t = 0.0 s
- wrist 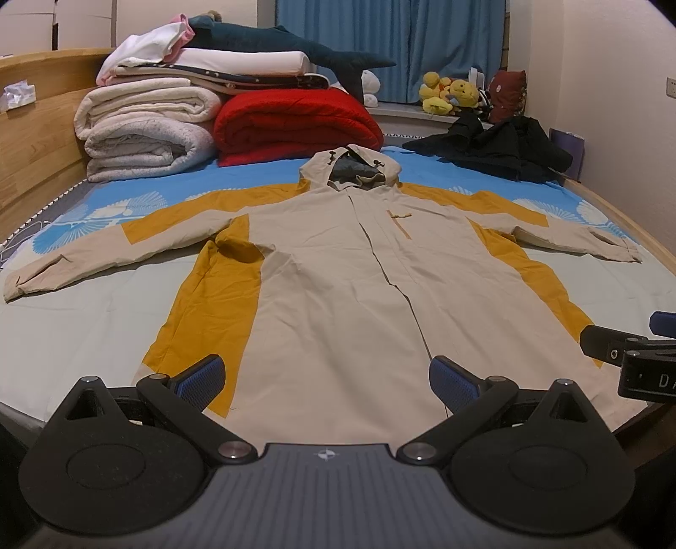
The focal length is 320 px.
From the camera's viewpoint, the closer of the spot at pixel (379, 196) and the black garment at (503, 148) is the spot at pixel (379, 196).
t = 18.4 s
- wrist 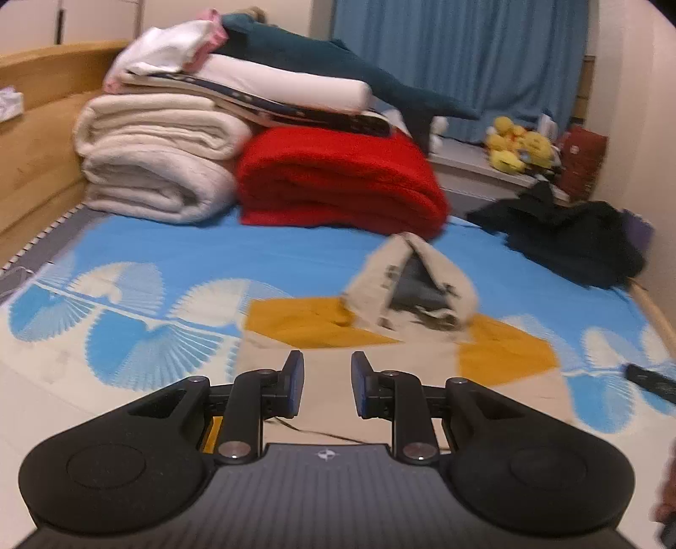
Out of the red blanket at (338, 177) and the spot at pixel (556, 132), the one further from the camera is the spot at pixel (556, 132).
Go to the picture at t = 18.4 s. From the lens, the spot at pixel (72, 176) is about 752 mm away.
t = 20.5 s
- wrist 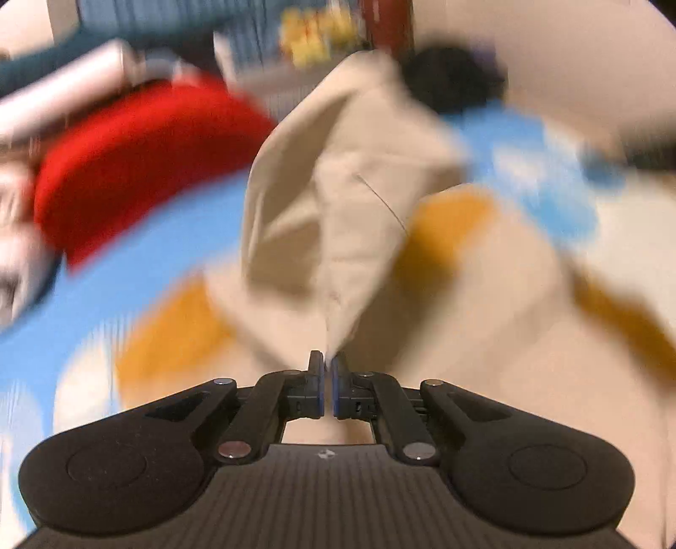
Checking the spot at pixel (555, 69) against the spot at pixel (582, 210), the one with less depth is the spot at pixel (582, 210).
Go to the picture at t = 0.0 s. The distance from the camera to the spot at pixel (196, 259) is 512 mm.
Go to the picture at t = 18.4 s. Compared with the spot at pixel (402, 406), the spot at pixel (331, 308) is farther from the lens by 488 mm.
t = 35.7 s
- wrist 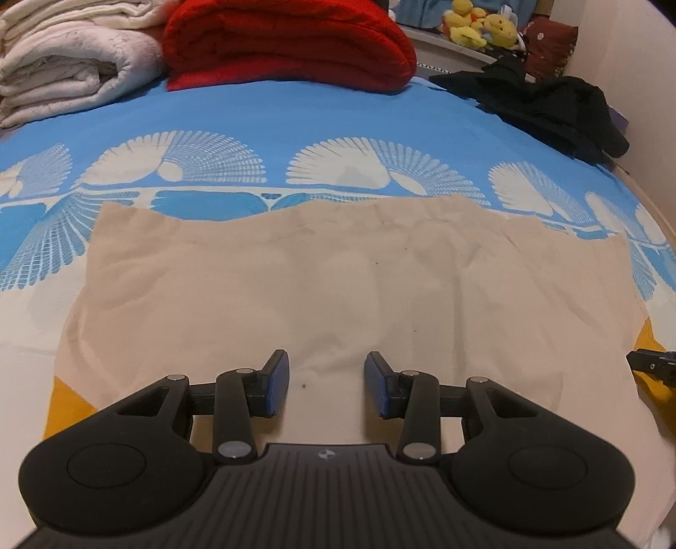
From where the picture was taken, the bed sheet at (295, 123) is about 450 mm away.
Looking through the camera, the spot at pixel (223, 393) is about 86 mm away.
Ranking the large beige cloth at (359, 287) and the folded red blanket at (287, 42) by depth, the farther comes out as the folded red blanket.
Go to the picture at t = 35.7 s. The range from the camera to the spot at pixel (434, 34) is 1110 mm.
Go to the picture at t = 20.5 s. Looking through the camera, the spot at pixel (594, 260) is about 339 mm away.
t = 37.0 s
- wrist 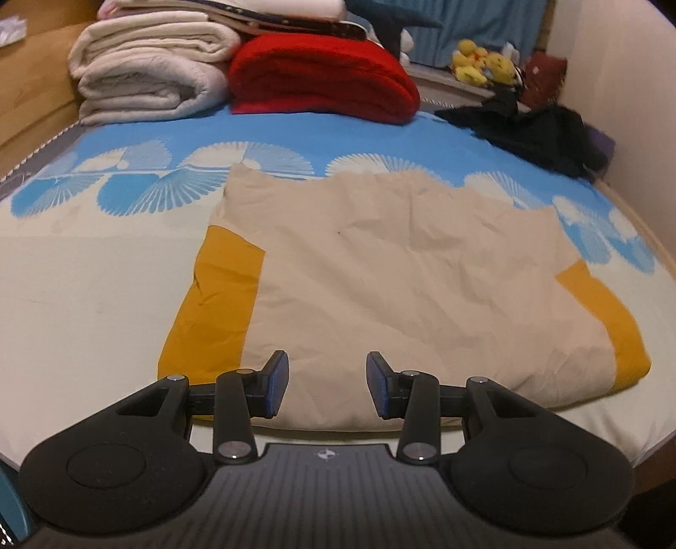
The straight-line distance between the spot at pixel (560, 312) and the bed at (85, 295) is 564 mm.
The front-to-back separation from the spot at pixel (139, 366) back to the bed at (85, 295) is 45 mm.
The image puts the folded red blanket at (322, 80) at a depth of 752 mm.
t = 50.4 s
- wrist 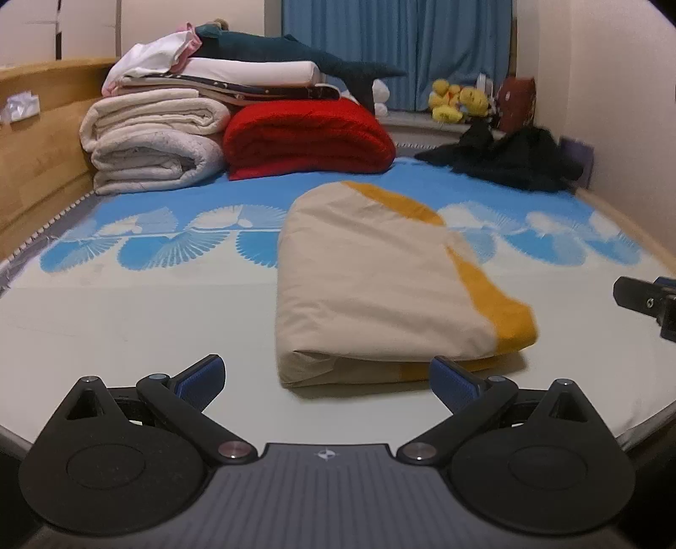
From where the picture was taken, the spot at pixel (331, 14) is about 1519 mm away.
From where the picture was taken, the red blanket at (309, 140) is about 926 mm away.
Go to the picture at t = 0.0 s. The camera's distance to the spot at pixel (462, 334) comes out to 372 mm.
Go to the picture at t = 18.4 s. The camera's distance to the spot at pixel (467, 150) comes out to 1461 mm.
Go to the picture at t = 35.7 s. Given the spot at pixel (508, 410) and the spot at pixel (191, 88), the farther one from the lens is the spot at pixel (191, 88).
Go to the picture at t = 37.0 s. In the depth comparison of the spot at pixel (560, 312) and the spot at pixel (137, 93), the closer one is the spot at pixel (560, 312).
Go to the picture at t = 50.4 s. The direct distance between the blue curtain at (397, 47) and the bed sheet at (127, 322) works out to 2210 mm.
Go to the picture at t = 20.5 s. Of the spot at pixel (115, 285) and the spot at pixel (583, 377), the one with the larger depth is the spot at pixel (115, 285).
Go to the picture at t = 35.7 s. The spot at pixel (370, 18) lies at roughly 468 mm from the camera.
